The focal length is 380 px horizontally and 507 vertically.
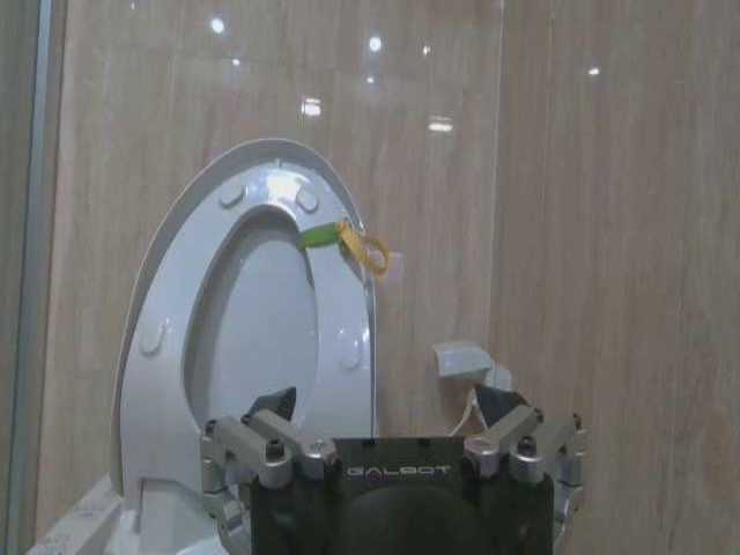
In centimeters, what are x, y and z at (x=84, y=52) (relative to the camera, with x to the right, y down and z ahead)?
(-70.3, -43.0, 90.5)

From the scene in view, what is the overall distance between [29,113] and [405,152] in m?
0.865

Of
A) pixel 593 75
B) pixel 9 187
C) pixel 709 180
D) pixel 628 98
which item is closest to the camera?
pixel 709 180

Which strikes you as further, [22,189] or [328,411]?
[22,189]

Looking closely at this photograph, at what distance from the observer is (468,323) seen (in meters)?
0.887

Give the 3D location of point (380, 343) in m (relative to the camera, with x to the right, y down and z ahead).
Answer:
(0.019, 0.100, 0.880)

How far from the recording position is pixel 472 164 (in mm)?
918

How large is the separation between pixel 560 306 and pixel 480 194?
1.126 ft

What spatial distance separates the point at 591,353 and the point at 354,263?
364 millimetres

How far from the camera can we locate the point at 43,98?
865 mm

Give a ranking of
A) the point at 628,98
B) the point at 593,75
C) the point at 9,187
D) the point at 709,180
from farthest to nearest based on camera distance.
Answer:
the point at 9,187 → the point at 593,75 → the point at 628,98 → the point at 709,180

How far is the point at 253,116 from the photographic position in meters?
0.912

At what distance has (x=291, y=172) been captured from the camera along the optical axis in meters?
0.643

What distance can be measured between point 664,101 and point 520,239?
393 millimetres

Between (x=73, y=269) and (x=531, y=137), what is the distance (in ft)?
3.501

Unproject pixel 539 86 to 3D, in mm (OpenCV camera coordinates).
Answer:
(348, -315, 776)

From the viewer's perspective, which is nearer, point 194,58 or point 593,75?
point 593,75

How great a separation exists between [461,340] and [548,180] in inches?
12.64

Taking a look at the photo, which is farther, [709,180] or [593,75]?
[593,75]

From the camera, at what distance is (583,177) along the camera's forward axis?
1.940ft

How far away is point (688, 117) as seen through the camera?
1.305 feet

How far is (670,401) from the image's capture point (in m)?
0.398

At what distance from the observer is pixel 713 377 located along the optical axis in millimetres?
350
